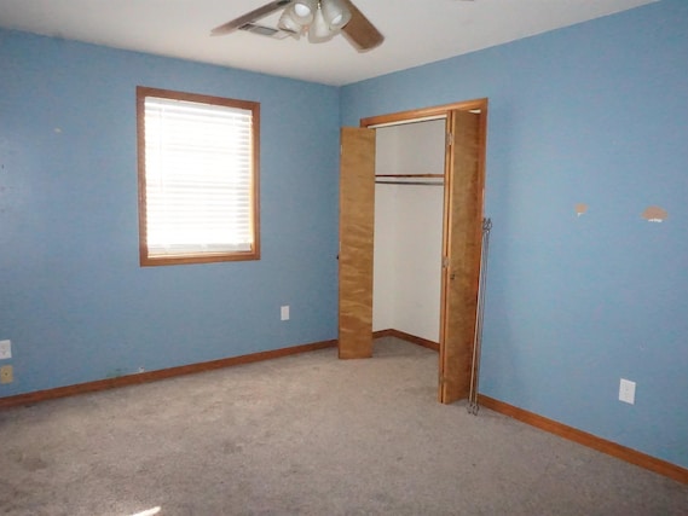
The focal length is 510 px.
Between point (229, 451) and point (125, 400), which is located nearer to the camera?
point (229, 451)

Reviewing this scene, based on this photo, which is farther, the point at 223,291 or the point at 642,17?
the point at 223,291

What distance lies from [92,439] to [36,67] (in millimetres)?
2428

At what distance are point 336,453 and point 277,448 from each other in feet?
1.12

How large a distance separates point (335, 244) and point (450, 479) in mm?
2771

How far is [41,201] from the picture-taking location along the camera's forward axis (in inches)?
136

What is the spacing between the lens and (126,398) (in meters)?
3.63

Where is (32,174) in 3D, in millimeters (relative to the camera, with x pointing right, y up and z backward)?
(-2088, 558, -3399)

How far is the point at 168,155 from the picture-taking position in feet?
13.0

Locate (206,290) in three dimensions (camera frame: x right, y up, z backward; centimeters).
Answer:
(-114, -27, -422)

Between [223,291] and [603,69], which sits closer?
[603,69]

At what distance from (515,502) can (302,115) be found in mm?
3530

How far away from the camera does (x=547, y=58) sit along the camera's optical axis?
3.19 m

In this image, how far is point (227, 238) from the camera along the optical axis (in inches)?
171

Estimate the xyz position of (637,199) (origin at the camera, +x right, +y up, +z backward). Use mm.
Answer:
(1596, 316, -2797)

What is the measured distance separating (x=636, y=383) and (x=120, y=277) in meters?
3.47

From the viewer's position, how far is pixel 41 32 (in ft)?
10.9

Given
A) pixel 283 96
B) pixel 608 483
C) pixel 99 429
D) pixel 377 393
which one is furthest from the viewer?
pixel 283 96

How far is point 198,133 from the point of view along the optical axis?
411 cm

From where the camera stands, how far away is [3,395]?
342 centimetres

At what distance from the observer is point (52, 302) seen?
3.54m

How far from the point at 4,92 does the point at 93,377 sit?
6.68ft

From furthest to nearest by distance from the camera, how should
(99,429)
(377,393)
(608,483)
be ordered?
1. (377,393)
2. (99,429)
3. (608,483)
